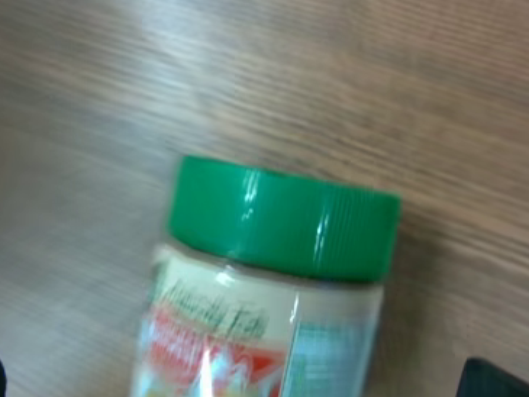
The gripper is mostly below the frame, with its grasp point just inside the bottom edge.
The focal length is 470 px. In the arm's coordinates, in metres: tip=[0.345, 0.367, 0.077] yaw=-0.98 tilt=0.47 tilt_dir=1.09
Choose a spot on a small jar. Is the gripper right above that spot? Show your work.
Small jar: at (271, 260)
Going straight down, the gripper lands at: (252, 344)
Offset right in the image: about 0.004 m
Offset up in the image: about 0.021 m
Image right, in the arm's axes = (cos(yaw), sin(yaw)) = (cos(-0.98), sin(-0.98)) = (0.557, -0.830)
Image up, in the arm's axes = (-sin(yaw), cos(yaw)) = (0.830, 0.557)
Move = offset right * image right + offset up * image up = 0.004 * (0.557, -0.830) + 0.021 * (0.830, 0.557) = (0.020, 0.008) m
New position = tip + move = (0.345, 0.367) + (0.020, 0.008) = (0.365, 0.375) m
Distance to move = sqrt(0.020^2 + 0.008^2) = 0.022 m
Lined up (within 0.02 m)? 0.022 >= 0.02, so no
